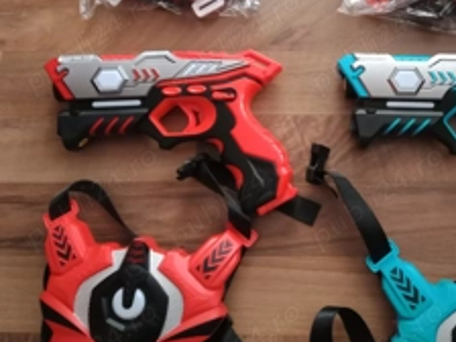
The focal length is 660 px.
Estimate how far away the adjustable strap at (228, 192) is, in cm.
58.1
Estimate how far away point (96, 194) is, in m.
0.555
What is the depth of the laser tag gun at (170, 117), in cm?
58.7
